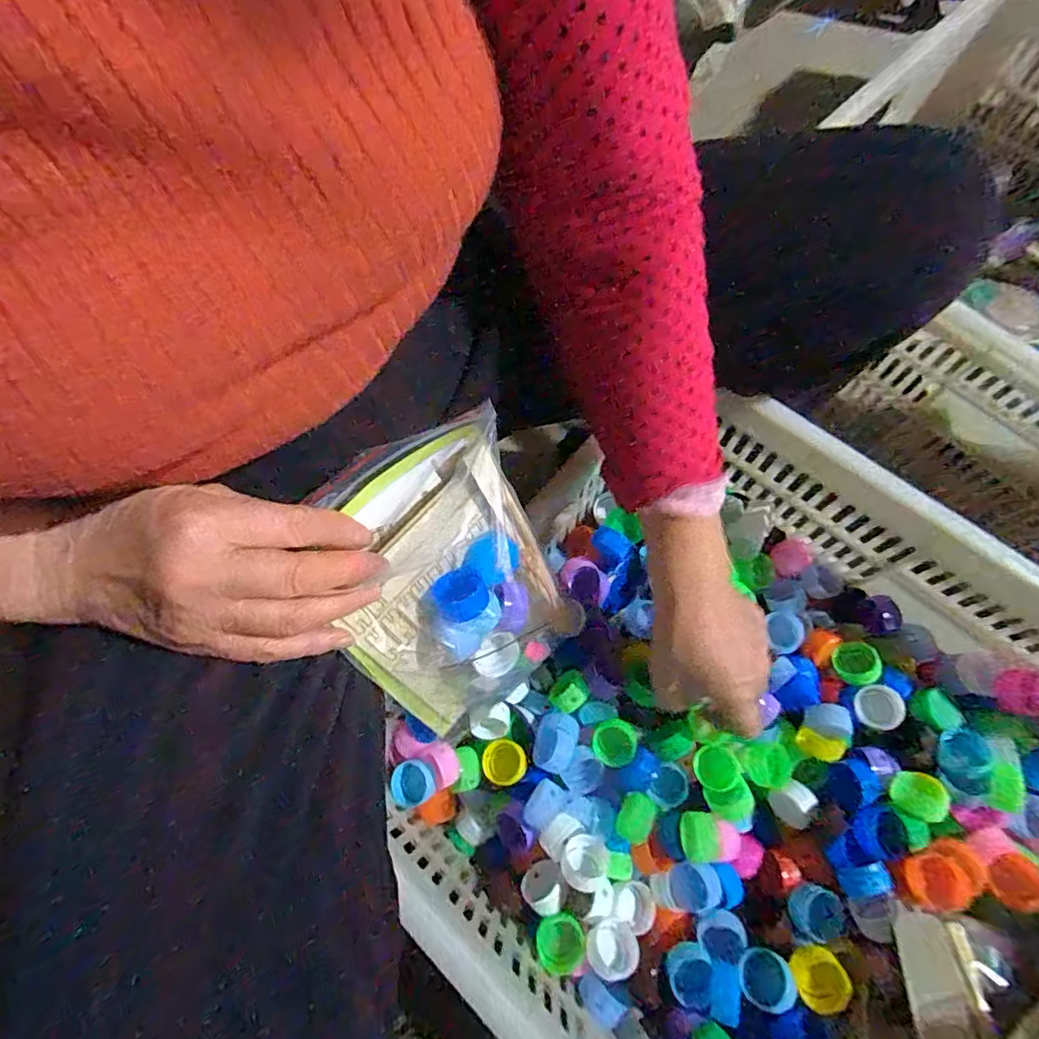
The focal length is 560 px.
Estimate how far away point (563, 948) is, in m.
0.379
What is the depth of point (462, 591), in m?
0.332
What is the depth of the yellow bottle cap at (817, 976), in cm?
36.3
